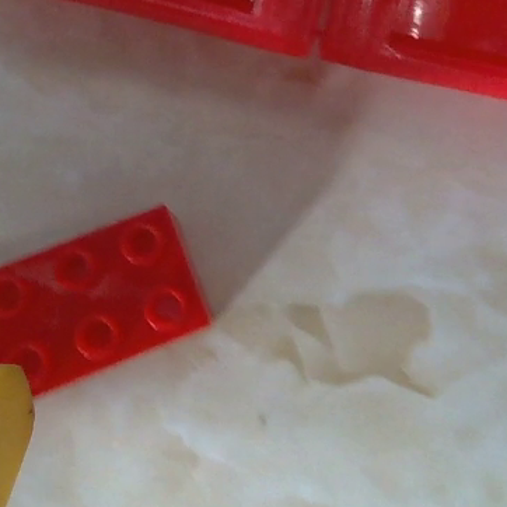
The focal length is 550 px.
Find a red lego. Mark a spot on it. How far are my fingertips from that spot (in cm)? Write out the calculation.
Where the fingertips would meet: pixel (304, 393), depth ≈ 9.3 cm
Red lego: pixel (63, 313), depth ≈ 12.5 cm
Ahead = object depth - fingertip depth = 12.5 - 9.3 = 3.2 cm
Right of the fingertips ≈ -5.5 cm
Down from the fingertips ≈ -0.6 cm
Total distance = √(ahead² + right² + down²) = √(3.2² + (-5.5)² + (-0.6)²) = 6.4 cm
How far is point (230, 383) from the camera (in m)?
0.145
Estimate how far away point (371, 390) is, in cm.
14.8
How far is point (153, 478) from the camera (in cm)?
13.9
